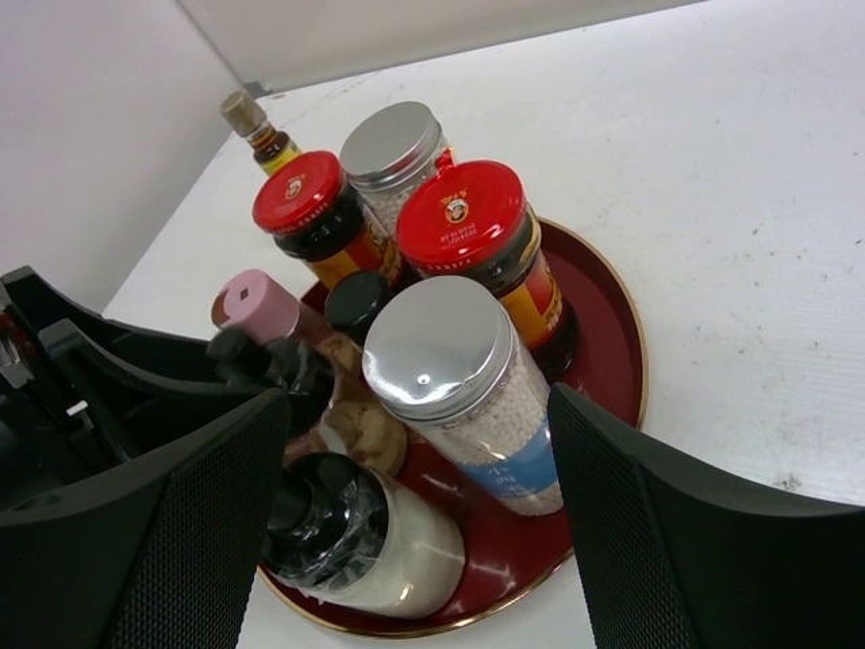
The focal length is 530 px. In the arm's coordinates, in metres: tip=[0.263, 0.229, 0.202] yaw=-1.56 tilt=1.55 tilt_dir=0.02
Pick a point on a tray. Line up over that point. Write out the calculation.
Tray: pixel (508, 564)
Spot straight below the gripper: (578, 558)
Error right in the image: about -0.037 m
Error up in the image: about 0.001 m
Image right, in the arm's axes = (cos(yaw), sin(yaw)) = (cos(-1.56), sin(-1.56)) = (0.011, -1.000)
Image up, in the arm's axes = (-sin(yaw), cos(yaw)) = (1.000, 0.011)
Move = error right * image right + error up * image up = -0.037 * (0.011, -1.000) + 0.001 * (1.000, 0.011) = (0.001, 0.037) m
Target = tip + move = (0.263, 0.229) + (0.001, 0.037) = (0.264, 0.266) m
Distance to move = sqrt(0.001^2 + 0.037^2) = 0.037 m
Lined up to begin with (within 0.02 m)? 0.037 >= 0.02, so no
